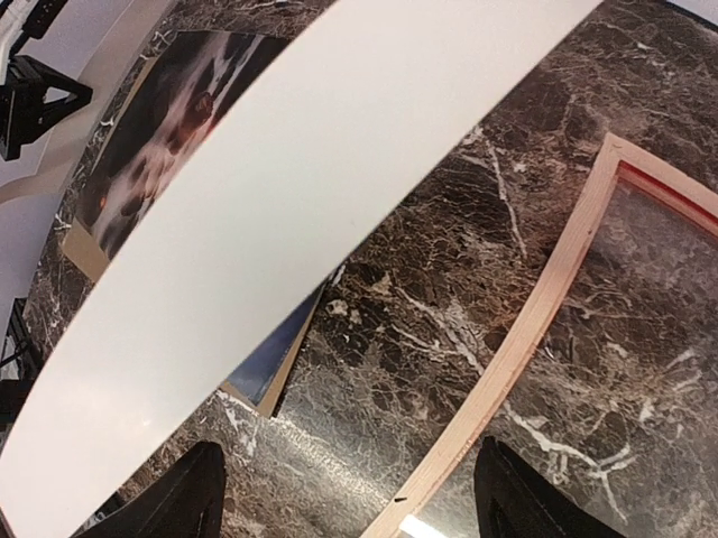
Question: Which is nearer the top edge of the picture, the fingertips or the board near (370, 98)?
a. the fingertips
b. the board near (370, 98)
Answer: b. the board near (370, 98)

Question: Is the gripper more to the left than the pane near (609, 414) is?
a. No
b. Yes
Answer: b. Yes

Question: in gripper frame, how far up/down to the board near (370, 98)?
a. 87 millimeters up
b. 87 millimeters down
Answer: a. 87 millimeters up

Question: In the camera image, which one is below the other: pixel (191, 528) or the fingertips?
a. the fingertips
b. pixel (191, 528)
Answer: b. pixel (191, 528)

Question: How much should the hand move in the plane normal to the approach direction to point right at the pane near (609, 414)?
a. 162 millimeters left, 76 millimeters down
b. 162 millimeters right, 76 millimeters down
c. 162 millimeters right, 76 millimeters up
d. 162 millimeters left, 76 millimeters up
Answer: b. 162 millimeters right, 76 millimeters down

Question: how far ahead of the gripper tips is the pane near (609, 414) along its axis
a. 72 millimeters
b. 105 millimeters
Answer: a. 72 millimeters

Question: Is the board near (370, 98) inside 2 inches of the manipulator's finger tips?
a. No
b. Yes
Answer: a. No

